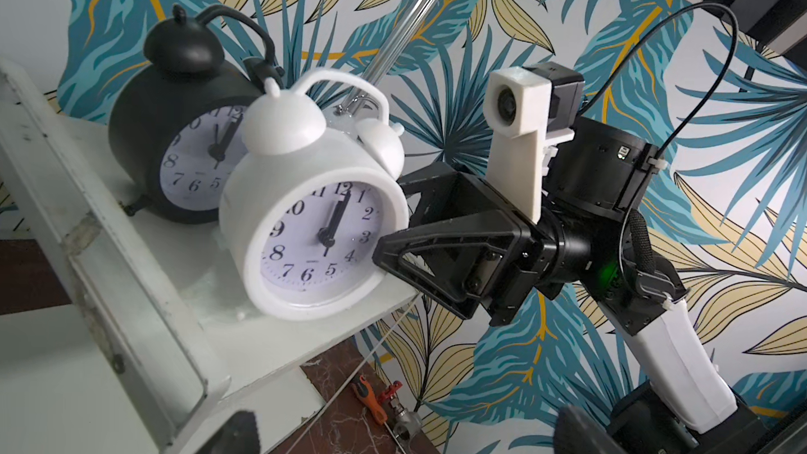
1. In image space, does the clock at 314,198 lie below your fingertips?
no
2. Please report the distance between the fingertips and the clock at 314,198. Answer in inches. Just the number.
4.1
